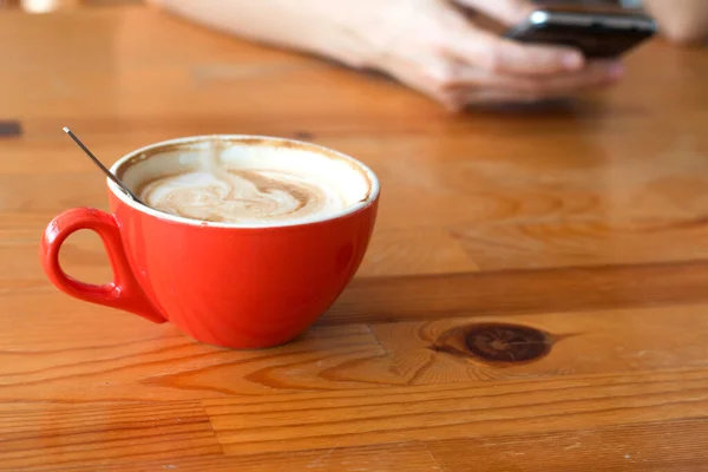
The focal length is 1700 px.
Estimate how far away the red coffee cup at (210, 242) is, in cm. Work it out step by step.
Edges: (40, 242), (370, 242)
Real size: about 12.1 cm
Size in pixels = 370 - 40 = 330 px
Distance from the camera = focal length * real size / size in pixels = 1700 * 12.1 / 330 = 62.3 cm
